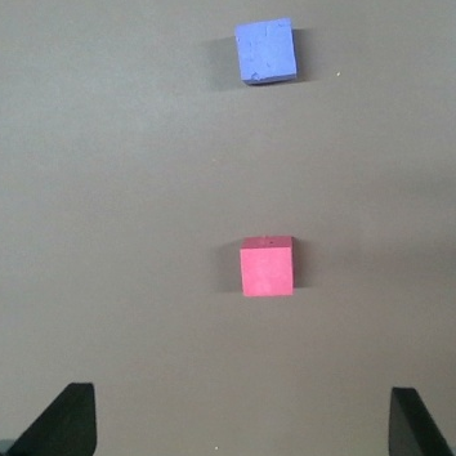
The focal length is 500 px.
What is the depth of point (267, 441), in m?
0.70
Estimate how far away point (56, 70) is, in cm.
61.3
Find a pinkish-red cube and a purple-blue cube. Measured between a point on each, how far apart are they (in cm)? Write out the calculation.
Pinkish-red cube: pixel (266, 268), depth ≈ 59.4 cm
Purple-blue cube: pixel (266, 52), depth ≈ 54.3 cm
Offset in the image plane ≈ 24.0 cm
Depth offset = 59.4 − 54.3 = 5.1 cm
Distance = √(offset in the image plane² + depth offset²) = √(24.0² + 5.1²) = 24.5 cm
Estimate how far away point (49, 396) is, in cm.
70.2
